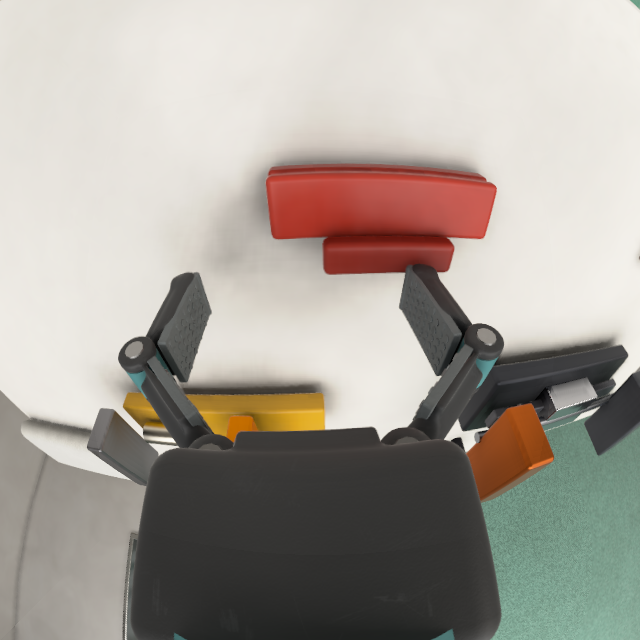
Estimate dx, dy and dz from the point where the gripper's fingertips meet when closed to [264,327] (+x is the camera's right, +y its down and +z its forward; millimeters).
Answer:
(-30, 20, 58)

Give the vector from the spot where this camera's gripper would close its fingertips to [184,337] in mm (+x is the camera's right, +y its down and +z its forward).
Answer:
(-48, 22, -25)

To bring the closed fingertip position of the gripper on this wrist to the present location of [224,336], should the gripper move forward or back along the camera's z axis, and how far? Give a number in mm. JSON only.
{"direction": "forward", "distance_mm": 63}

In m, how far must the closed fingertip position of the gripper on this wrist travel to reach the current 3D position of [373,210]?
0.04

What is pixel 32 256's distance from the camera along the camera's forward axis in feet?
0.45

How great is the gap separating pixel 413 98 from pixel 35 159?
20.2cm

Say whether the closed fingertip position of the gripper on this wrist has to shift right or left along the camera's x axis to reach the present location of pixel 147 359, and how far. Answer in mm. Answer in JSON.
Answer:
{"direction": "left", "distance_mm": 52}

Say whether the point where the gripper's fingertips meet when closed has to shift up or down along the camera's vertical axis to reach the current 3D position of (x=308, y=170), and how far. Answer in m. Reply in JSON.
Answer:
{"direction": "up", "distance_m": 0.049}

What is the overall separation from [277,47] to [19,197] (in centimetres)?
17.5

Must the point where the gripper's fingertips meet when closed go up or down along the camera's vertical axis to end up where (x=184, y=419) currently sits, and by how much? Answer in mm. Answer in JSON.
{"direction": "down", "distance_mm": 43}

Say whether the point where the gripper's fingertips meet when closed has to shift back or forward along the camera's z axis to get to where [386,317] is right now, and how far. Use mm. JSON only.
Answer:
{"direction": "forward", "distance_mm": 57}

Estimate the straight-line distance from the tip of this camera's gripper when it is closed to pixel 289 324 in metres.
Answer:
0.06

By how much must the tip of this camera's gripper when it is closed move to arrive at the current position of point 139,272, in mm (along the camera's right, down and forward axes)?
(-103, -13, 22)

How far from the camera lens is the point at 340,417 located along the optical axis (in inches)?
11.15

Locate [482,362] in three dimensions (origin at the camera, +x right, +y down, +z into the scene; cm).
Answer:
(5.5, 1.4, 9.1)

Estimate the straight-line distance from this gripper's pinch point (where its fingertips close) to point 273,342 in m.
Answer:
0.08

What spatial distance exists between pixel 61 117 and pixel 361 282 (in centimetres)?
19.6

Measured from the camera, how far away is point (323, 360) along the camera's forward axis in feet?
0.72

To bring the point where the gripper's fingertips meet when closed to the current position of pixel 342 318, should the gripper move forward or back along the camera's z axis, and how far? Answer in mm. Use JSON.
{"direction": "forward", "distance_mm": 56}

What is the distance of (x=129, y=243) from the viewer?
0.14m
